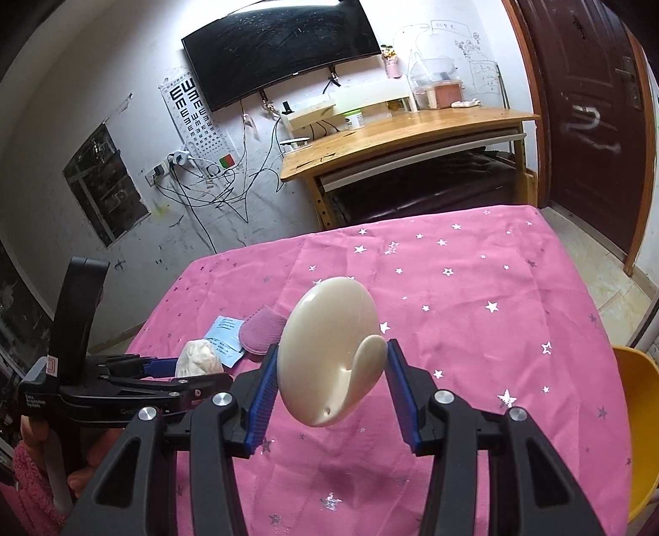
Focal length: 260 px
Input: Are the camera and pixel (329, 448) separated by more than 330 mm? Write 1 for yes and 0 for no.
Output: 0
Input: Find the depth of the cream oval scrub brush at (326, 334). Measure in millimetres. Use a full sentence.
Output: The estimated depth of the cream oval scrub brush at (326, 334) from the camera is 114 mm.
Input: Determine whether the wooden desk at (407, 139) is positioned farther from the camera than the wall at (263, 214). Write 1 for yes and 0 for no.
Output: 0
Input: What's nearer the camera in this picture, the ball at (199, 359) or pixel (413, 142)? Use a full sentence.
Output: When the ball at (199, 359) and pixel (413, 142) are compared by distance to the camera, the closer is the ball at (199, 359).
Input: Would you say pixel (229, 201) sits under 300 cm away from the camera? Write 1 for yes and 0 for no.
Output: 1
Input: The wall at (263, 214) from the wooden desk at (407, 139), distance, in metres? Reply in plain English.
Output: Straight-line distance, the wall at (263, 214) to the wooden desk at (407, 139): 1.011 m.
